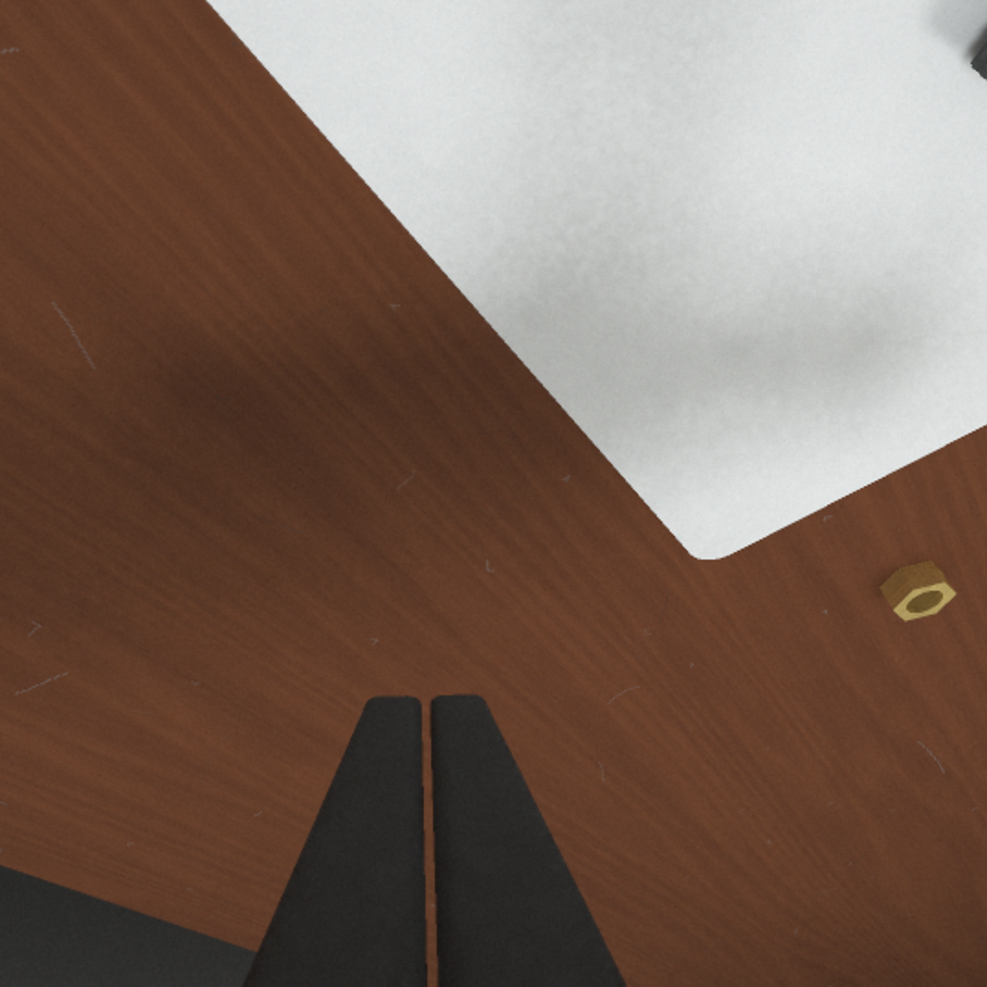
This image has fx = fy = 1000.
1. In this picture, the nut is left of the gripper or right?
right
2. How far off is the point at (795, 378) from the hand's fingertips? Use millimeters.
145
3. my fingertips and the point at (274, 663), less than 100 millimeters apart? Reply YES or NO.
NO
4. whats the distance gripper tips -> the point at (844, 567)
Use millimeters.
204
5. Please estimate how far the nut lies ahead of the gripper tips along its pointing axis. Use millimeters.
137
